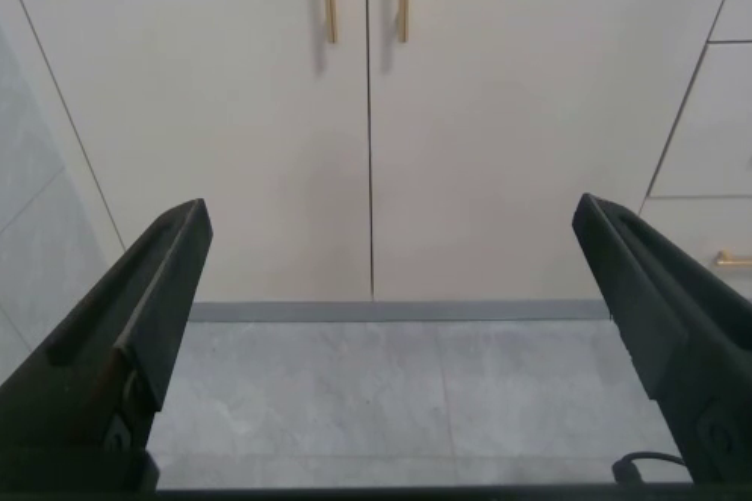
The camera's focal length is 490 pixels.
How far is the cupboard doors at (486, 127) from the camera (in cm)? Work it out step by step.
Real size ≈ 37.7 cm
Edge pixels: (372, 127), (669, 127)
Size in pixels = 669 − 372 = 297 px
Distance = focal length × real size ÷ size in pixels = 490 × 37.7 ÷ 297 = 62.2 cm
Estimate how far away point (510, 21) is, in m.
0.541
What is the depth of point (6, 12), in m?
0.552
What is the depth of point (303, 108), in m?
0.616
